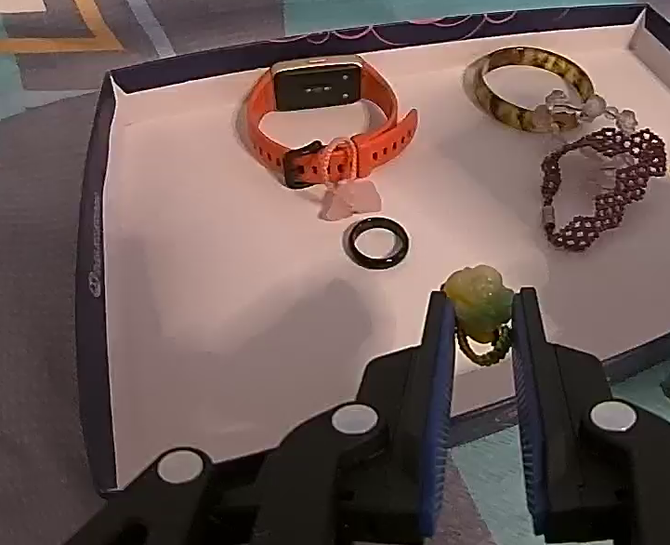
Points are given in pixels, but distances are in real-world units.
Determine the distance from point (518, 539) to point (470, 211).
5.0 inches
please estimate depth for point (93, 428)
5.8 inches
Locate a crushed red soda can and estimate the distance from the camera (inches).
no crushed red soda can visible
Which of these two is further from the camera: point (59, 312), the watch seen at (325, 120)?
the watch seen at (325, 120)
